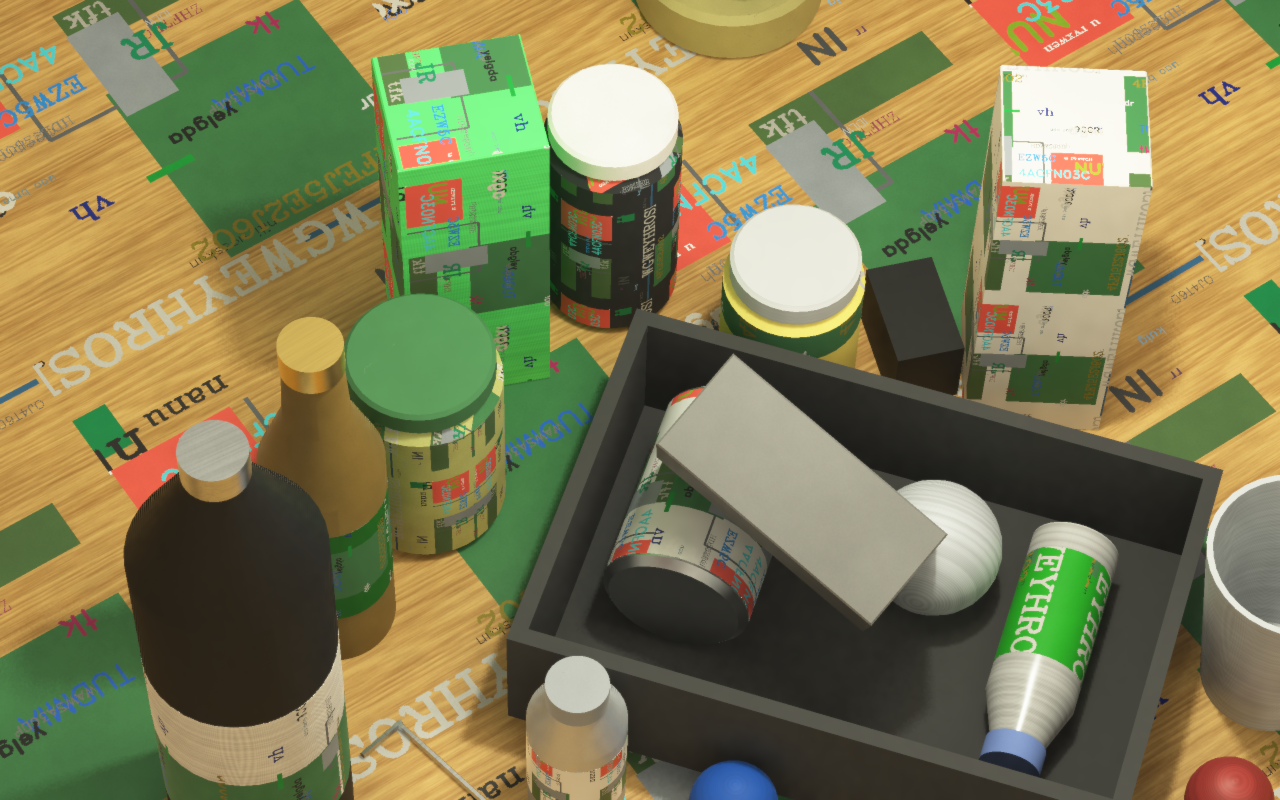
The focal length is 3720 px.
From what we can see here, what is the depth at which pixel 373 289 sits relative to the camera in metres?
1.949

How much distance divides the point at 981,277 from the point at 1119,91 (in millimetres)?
123

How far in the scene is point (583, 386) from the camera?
6.293ft

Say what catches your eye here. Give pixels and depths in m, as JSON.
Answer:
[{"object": "jar", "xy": [432, 416], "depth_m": 1.758}]

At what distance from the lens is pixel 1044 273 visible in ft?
5.893

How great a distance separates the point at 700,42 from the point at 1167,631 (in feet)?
1.513

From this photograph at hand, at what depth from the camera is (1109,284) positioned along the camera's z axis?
5.911ft

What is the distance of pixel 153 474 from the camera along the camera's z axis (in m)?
1.883

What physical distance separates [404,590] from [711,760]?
183 millimetres

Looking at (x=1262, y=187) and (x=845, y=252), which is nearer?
(x=845, y=252)

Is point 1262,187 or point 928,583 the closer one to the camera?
point 928,583

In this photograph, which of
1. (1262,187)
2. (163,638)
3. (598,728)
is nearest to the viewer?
(163,638)

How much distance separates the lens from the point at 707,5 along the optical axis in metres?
2.015

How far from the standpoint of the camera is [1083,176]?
5.701 ft

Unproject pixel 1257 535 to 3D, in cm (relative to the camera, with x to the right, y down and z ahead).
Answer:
(29.7, 6.5, 178.9)

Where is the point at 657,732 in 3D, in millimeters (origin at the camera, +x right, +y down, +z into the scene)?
(8, 159, 1776)

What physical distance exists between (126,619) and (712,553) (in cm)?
29.6

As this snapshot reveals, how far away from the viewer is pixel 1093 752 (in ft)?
5.913
